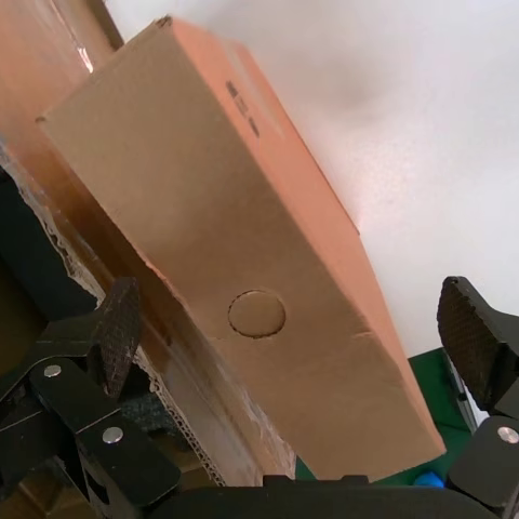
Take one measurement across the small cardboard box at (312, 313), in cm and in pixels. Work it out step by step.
True size ~ 17.6 cm
Opposite edges: (118, 54), (423, 461)
Apparent size = sqrt((423 - 118)**2 + (461 - 54)**2) = 509 px
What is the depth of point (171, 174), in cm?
14.1
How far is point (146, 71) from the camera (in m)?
0.129
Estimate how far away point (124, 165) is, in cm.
14.1
